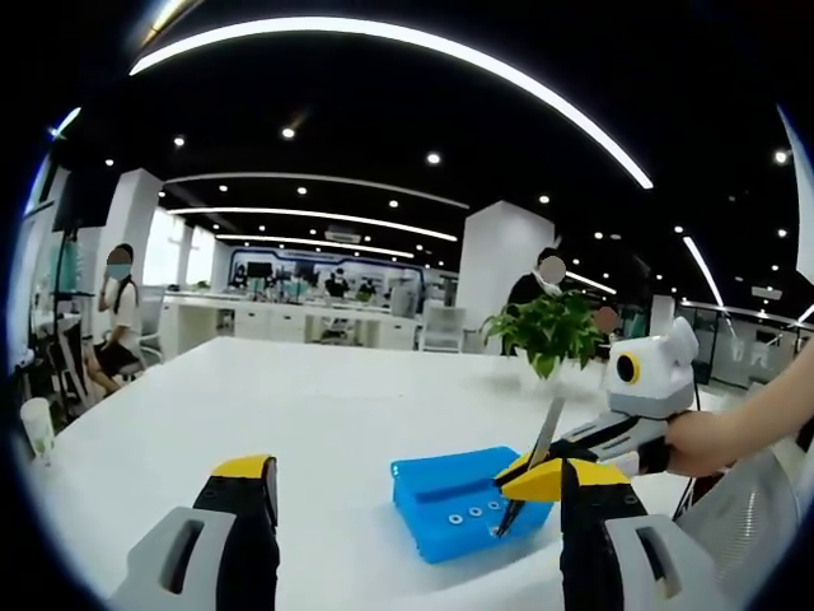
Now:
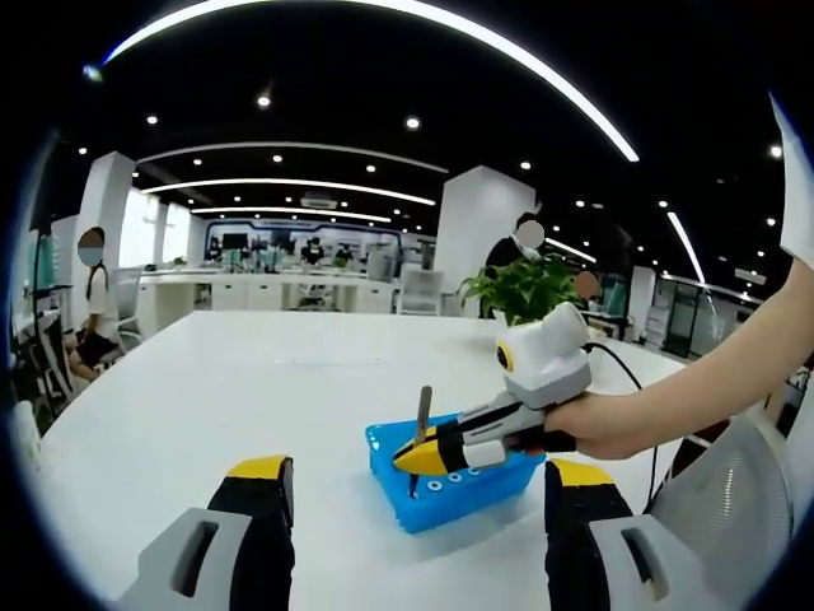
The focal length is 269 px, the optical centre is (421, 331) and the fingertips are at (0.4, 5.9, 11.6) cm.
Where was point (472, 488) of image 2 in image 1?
[492, 522]
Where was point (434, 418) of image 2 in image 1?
[460, 454]
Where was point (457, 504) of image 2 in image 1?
[477, 537]
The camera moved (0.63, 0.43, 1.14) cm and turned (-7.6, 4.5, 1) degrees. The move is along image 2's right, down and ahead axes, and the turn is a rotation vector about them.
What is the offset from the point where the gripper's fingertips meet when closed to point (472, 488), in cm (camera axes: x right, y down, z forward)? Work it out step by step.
In image 1: (492, 522)
Lens distortion: too large to triangulate
Estimated depth: about 20.5 cm
Right of the camera: about 4.5 cm
Down from the camera: about 13.8 cm
From the fingertips = (right, down, depth) - fingertips = (4.5, 13.8, 20.5) - (0.4, 5.9, 11.6) = (4.1, 7.9, 8.9) cm
Would the fingertips close on that exact spot? no
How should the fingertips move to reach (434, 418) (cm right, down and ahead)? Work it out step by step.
In image 1: (460, 454)
Lens distortion: small
Without the rotation = (460, 454) rotated by (7.6, -4.5, -1) degrees = (439, 412)
Disparity in y = 412 - 418 = -6 px, too small to triangulate
Estimated depth: about 31.6 cm
Right of the camera: about 1.6 cm
Down from the camera: about 10.6 cm
From the fingertips = (right, down, depth) - fingertips = (1.6, 10.6, 31.6) - (0.4, 5.9, 11.6) = (1.2, 4.7, 20.0) cm
Would the fingertips close on that exact spot? no
